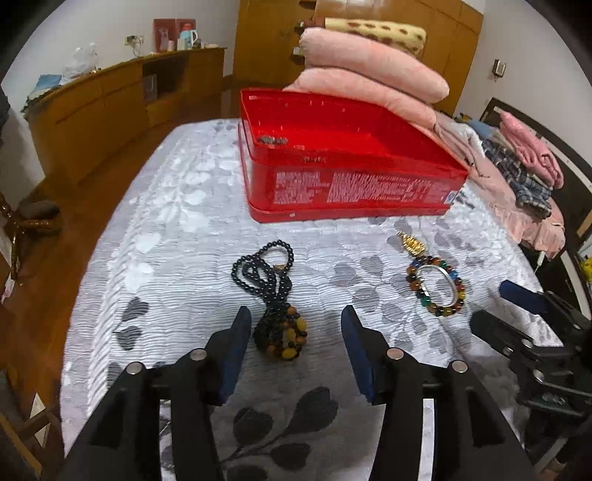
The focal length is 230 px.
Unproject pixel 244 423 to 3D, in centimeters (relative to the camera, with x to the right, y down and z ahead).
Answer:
(-2.7, 9.0, 9.2)

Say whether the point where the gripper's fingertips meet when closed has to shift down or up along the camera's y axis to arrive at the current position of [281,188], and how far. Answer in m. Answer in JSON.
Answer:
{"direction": "up", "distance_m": 0.081}

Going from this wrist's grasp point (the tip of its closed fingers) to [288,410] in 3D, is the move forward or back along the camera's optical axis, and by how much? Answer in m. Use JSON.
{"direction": "back", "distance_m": 0.030}

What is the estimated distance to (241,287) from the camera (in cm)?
14.5

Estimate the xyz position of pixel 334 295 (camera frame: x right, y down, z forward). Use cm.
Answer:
(2.6, 3.0, 15.2)

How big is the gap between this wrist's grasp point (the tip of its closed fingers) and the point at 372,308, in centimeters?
5.7

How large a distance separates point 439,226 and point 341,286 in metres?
0.16

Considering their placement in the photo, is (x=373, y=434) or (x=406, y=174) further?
(x=406, y=174)

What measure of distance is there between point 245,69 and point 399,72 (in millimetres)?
3396

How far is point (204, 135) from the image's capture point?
0.931ft

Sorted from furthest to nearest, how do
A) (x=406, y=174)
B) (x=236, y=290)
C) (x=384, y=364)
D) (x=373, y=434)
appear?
(x=406, y=174) > (x=236, y=290) > (x=373, y=434) > (x=384, y=364)

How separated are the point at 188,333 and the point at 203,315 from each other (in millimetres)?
15

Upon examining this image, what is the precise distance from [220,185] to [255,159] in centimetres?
7.9

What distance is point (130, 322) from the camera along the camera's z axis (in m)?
0.11

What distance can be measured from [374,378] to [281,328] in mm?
64

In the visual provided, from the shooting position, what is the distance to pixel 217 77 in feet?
6.24

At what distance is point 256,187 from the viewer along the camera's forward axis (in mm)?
162

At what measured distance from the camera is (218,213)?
18.6cm

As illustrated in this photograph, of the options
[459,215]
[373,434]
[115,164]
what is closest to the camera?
[373,434]

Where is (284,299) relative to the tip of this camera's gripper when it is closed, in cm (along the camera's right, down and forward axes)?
(-0.7, -0.5, 1.1)

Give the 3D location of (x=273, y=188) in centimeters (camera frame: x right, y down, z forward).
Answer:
(-1.6, -4.6, 16.1)

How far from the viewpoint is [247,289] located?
0.14 metres

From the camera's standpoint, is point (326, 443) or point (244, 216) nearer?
point (326, 443)

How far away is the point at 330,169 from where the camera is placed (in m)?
0.16

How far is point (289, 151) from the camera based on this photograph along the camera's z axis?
0.457 ft

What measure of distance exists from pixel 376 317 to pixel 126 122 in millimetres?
1752

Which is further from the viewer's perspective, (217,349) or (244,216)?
(244,216)
